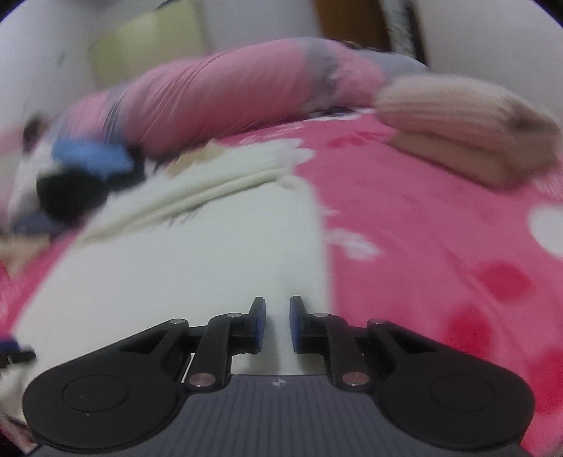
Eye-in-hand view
Compare the surface at (276,50) with the surface at (164,231): which one is closer to the camera?

the surface at (164,231)

How far away from the viewer does the surface at (273,189) sit, in inches?

12.9 inches

Say whether the surface at (136,213) is located less than 9 inches from the camera that shot this. Answer yes or no.

no

is the surface at (304,23) further away than 30 inches from cam
Answer yes or no.

yes

Let me check the distance from the surface at (269,34) to the surface at (304,23). Use inches.

13.6 inches

Can you tell how far the surface at (82,349) is from the camera, in inches?

6.4 inches

